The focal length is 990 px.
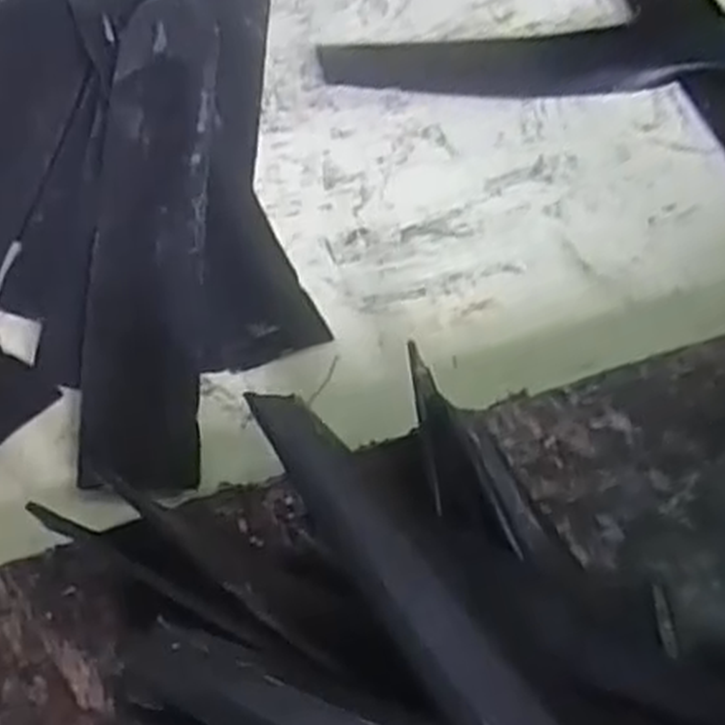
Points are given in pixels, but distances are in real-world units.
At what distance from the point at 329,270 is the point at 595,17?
0.159 metres

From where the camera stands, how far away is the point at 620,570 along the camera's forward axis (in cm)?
24.7

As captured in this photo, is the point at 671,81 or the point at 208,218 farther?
the point at 671,81

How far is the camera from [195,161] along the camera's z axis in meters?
0.324

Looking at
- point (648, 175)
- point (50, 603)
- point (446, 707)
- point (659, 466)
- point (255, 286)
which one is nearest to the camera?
point (446, 707)

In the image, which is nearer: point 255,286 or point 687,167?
point 255,286

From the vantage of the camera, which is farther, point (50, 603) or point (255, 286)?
point (255, 286)

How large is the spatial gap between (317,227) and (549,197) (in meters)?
0.078

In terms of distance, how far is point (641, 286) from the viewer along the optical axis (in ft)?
1.081

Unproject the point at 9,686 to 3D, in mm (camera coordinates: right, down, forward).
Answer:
(-80, 73, 210)

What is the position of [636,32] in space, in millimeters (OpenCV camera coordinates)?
(98, -119, 390)

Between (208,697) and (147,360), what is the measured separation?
0.120m

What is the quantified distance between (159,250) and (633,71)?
7.37 inches

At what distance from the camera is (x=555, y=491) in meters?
0.256

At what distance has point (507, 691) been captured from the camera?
0.655 feet

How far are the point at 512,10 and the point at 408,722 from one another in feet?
0.943

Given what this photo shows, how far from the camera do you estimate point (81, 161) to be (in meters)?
0.319

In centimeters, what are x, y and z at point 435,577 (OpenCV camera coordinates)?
(1.6, 4.7, 21.8)

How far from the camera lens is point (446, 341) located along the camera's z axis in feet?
1.007

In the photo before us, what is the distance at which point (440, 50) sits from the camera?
0.378m

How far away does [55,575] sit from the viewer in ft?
0.744

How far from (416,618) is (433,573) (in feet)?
0.039

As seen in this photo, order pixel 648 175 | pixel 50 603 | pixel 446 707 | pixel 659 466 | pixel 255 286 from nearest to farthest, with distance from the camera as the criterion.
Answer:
pixel 446 707 → pixel 50 603 → pixel 659 466 → pixel 255 286 → pixel 648 175
